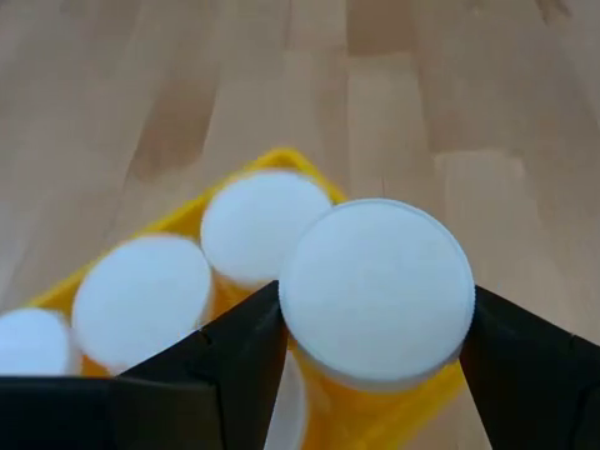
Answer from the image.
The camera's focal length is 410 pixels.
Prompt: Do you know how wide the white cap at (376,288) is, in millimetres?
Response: 43

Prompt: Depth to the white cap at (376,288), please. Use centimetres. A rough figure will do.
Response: 9

